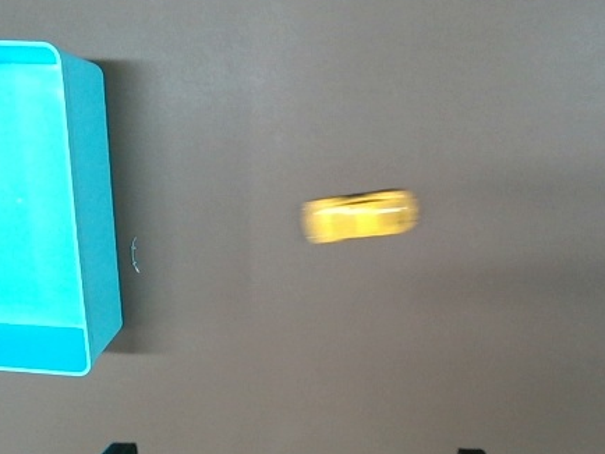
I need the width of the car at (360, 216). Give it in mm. ~48 millimetres
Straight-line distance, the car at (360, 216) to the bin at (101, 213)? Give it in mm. ~283 millimetres
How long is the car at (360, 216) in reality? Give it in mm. ~129 millimetres
